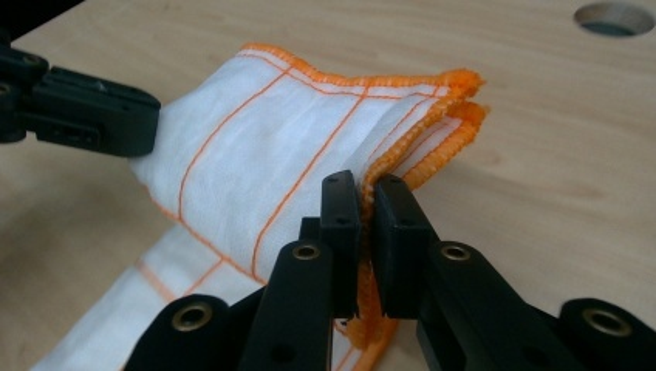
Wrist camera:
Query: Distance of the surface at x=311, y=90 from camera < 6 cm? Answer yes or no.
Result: No.
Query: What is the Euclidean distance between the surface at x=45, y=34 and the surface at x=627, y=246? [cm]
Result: 57.1
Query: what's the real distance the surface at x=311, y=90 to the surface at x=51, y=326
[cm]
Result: 18.2
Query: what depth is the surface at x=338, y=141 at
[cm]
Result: 11.7
